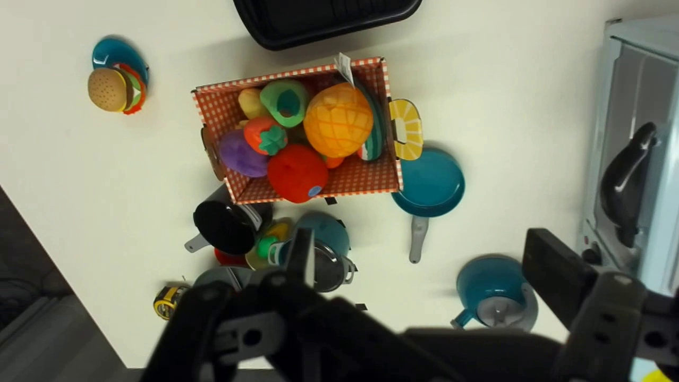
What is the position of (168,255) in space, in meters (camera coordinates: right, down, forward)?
(-0.361, 0.136, 0.826)

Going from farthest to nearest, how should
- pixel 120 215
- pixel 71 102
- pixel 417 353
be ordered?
pixel 120 215
pixel 71 102
pixel 417 353

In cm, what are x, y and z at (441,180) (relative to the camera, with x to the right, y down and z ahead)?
(16.1, -1.6, 61.3)

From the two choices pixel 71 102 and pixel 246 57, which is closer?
pixel 246 57

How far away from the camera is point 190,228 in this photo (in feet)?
2.548

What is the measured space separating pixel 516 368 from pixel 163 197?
0.767 m

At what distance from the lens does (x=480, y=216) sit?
641 millimetres

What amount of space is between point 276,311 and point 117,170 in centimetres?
75.6

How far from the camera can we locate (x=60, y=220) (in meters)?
0.840

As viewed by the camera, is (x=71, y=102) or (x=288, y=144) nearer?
(x=288, y=144)

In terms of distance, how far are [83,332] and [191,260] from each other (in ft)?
5.490

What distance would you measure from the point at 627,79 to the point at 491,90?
0.157 m

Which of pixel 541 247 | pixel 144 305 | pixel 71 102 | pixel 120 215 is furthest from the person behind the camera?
pixel 144 305

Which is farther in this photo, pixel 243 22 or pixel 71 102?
pixel 71 102

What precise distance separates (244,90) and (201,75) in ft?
0.364

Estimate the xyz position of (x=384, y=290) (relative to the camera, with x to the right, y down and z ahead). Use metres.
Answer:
(0.089, 0.194, 0.758)

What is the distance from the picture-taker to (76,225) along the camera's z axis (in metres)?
0.838

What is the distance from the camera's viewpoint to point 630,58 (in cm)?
41.9

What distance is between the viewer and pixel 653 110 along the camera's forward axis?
1.216 feet

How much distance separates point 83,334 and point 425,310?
2.011m

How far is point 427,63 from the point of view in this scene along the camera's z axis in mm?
546

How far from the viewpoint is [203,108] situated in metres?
0.544

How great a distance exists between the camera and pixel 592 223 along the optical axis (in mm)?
550
